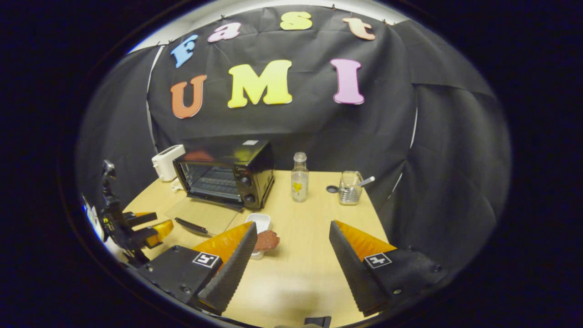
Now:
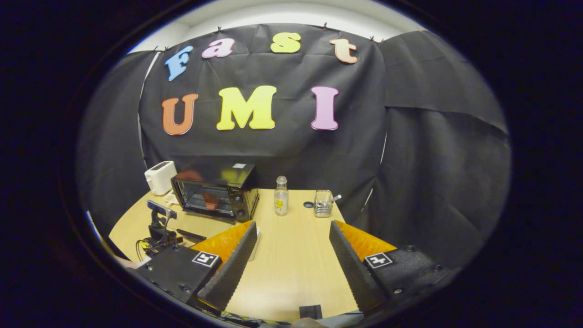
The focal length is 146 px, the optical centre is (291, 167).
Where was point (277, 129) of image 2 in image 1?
[295, 104]
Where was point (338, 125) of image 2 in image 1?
[364, 99]
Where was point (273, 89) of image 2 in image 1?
[288, 63]
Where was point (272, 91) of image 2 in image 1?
[286, 65]
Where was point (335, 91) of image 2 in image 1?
[357, 64]
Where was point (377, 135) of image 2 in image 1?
[406, 113]
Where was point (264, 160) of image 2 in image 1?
[281, 137]
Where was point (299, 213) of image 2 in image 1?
[321, 199]
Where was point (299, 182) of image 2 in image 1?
[321, 163]
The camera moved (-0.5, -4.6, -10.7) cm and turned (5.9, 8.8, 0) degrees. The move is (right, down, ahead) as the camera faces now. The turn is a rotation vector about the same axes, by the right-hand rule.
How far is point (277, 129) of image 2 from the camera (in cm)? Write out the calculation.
Match in image 1: (295, 104)
Lens distortion: too large to triangulate
Depth ≈ 81.9 cm
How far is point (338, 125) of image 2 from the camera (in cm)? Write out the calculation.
Match in image 1: (364, 99)
Lens distortion: too large to triangulate
Depth ≈ 82.2 cm
